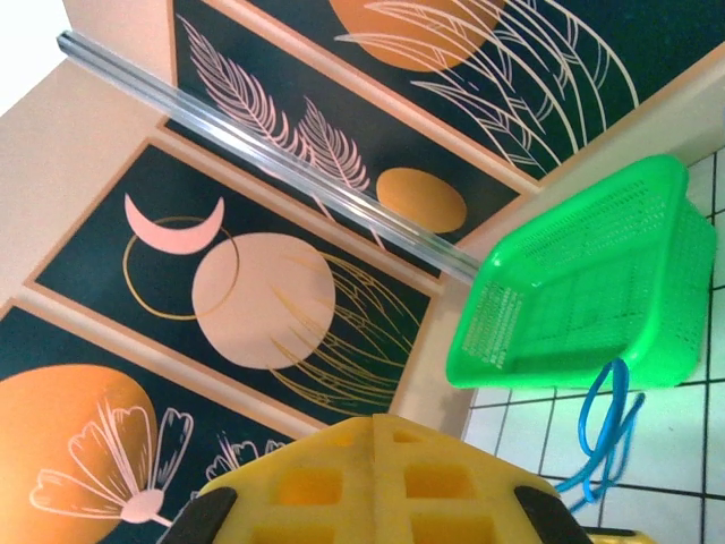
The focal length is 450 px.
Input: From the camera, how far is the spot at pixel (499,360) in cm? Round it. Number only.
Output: 71
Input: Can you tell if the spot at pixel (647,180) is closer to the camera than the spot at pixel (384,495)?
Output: nope
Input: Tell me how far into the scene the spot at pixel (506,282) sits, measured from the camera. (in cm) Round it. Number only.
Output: 75
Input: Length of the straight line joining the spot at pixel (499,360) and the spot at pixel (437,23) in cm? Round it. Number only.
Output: 49
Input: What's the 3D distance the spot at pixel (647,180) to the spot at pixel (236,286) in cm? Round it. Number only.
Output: 63
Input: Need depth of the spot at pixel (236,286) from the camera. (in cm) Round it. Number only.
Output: 79
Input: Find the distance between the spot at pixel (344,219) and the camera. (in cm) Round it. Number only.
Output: 89
